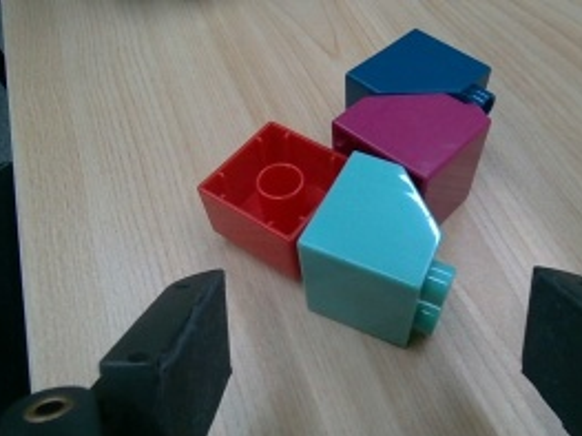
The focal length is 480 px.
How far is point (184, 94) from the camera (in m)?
0.181
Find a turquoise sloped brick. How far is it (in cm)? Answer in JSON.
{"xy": [370, 260], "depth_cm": 10.3}
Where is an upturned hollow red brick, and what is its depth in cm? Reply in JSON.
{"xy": [262, 198], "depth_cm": 12.6}
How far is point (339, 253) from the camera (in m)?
0.104
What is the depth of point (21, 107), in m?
0.180
